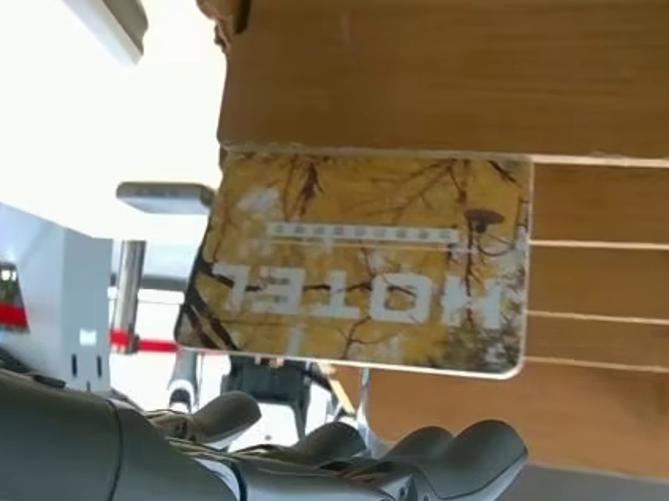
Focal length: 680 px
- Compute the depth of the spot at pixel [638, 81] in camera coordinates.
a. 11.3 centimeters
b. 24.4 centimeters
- a
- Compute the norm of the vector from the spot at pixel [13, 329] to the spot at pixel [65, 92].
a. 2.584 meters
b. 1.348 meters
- b
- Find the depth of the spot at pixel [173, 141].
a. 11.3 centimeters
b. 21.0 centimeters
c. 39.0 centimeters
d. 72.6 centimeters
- c
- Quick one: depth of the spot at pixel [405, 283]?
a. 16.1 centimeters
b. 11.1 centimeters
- b
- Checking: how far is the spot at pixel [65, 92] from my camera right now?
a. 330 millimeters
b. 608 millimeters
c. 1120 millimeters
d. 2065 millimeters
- a
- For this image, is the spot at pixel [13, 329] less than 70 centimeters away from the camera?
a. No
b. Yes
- a
